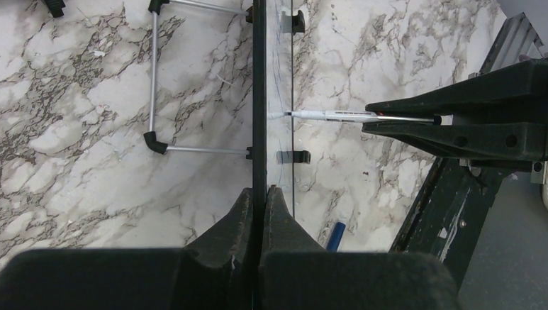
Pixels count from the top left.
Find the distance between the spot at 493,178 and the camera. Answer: around 52 cm
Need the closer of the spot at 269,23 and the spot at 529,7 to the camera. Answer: the spot at 269,23
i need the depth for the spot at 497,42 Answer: around 60 cm
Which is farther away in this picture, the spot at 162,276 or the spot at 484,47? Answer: the spot at 484,47
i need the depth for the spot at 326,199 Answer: around 37 cm
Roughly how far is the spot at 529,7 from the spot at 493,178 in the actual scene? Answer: around 40 cm
